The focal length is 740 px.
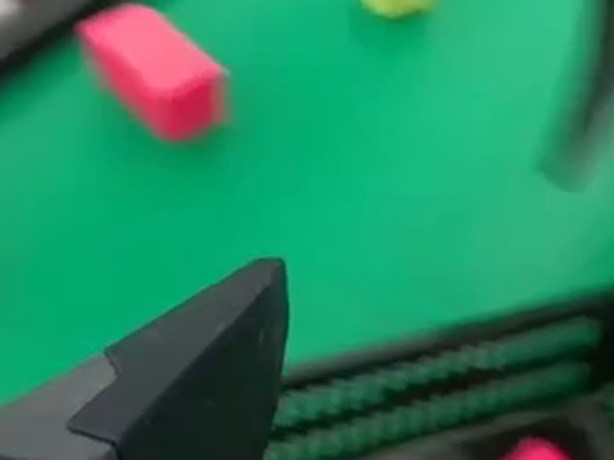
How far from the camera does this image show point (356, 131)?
35.3cm

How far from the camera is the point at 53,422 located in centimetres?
6.6

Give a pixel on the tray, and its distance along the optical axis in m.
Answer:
(445, 383), 0.239 m

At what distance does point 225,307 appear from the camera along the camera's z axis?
0.090 m

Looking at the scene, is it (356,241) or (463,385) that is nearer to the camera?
(463,385)

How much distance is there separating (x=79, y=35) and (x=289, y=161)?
0.136 metres

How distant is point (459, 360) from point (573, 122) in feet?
0.295

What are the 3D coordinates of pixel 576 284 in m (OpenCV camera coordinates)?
(0.113, 0.023, 0.301)

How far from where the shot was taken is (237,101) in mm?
364

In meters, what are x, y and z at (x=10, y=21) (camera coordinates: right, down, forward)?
(-0.141, -0.100, 0.369)

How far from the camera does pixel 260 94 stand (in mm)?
367

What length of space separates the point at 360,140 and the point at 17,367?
0.170 m

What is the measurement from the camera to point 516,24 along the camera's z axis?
0.403 metres

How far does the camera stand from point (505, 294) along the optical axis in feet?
0.982

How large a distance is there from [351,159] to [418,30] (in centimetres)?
10.3

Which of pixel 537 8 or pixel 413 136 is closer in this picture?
pixel 413 136

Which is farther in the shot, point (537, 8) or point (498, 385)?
point (537, 8)

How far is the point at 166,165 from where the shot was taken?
1.113ft
